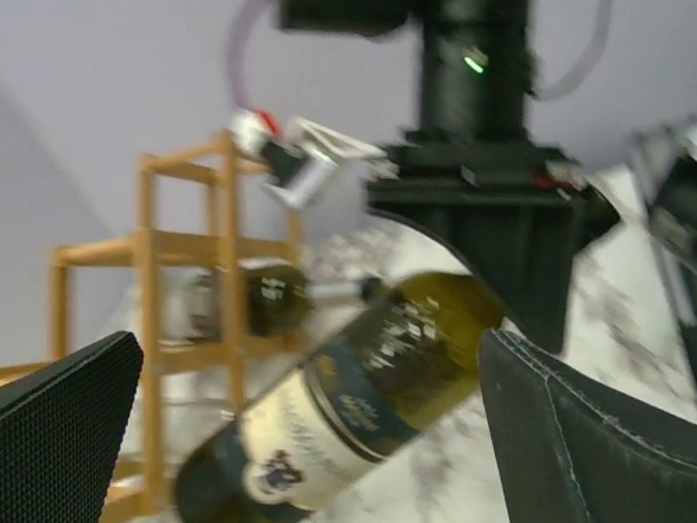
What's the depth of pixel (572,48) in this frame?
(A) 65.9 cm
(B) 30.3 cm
(A)
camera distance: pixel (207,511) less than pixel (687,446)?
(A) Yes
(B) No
(B)
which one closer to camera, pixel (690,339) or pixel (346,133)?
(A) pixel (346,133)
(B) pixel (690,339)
(B)
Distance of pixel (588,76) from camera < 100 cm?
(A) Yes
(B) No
(A)
